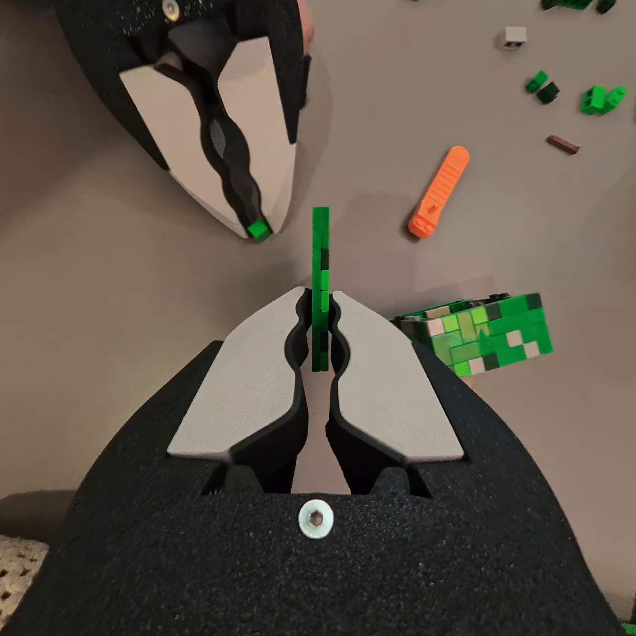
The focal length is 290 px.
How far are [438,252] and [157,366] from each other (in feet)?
0.681

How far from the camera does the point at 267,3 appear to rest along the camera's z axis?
0.111m

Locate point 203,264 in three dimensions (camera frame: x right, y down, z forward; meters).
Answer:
(-0.075, -0.035, 0.193)

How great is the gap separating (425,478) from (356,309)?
2.46 inches

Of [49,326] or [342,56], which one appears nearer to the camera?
[49,326]

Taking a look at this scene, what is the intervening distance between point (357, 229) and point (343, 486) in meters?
0.180

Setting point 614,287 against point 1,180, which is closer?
point 1,180

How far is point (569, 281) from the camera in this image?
0.744 feet

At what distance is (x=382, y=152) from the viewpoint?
0.208 meters

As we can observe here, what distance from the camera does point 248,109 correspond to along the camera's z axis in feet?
0.440

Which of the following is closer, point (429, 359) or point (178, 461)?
point (178, 461)

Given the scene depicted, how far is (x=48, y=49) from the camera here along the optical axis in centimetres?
18.0

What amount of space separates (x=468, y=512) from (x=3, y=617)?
240 millimetres

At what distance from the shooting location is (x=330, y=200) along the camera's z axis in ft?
0.667

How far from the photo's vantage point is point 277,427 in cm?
6.8

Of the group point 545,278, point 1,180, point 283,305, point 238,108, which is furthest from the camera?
point 545,278

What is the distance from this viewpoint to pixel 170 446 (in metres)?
0.064

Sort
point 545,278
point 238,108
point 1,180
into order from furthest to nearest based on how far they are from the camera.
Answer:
1. point 545,278
2. point 1,180
3. point 238,108

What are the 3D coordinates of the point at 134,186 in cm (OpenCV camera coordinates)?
(-11.7, -8.4, 18.7)

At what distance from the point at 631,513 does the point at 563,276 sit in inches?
7.73

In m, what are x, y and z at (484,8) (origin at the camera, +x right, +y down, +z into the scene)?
(0.124, -0.229, 0.216)

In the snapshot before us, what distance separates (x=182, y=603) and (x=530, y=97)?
12.88 inches

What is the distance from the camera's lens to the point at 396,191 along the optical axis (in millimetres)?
209
